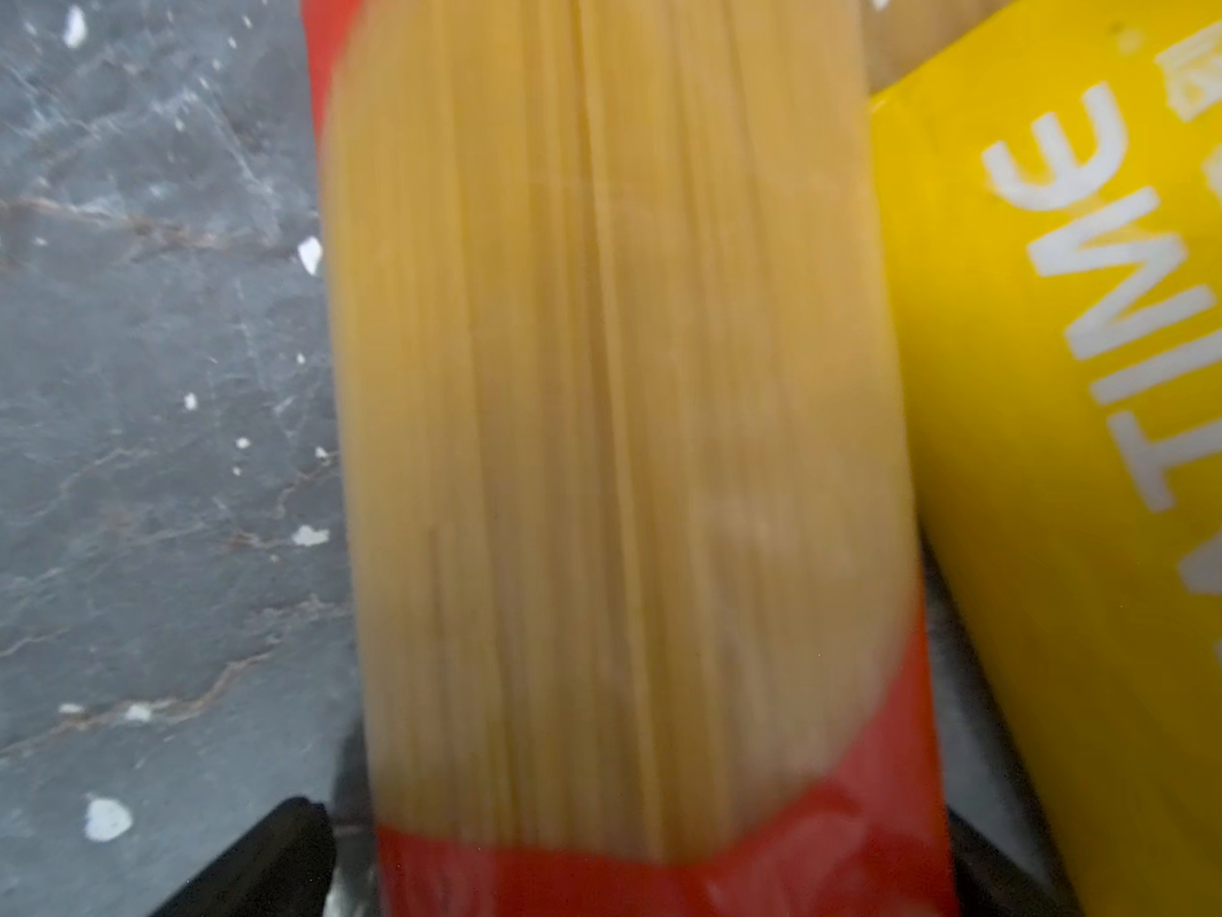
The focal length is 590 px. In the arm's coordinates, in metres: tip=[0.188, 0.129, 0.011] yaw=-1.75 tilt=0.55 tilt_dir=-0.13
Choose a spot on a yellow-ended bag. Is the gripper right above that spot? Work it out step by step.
Yellow-ended bag: pixel (1198, 263)
Where the gripper would land: (608, 826)
Offset right in the picture ~ 0.078 m
Offset up in the picture ~ 0.075 m
Picture right, in the arm's axes = (cos(yaw), sin(yaw)) = (cos(-1.75), sin(-1.75)) = (-0.178, -0.984)
Picture up, in the arm's axes = (-sin(yaw), cos(yaw)) = (0.984, -0.178)
Move = offset right * picture right + offset up * picture up = 0.078 * (-0.178, -0.984) + 0.075 * (0.984, -0.178) = (0.060, -0.090) m
New position = tip + move = (0.188, 0.129) + (0.060, -0.090) = (0.248, 0.039) m
Length of the move = sqrt(0.060**2 + (-0.090)**2) = 0.108 m
Lined up (within 0.02 m)? 0.108 >= 0.02, so no
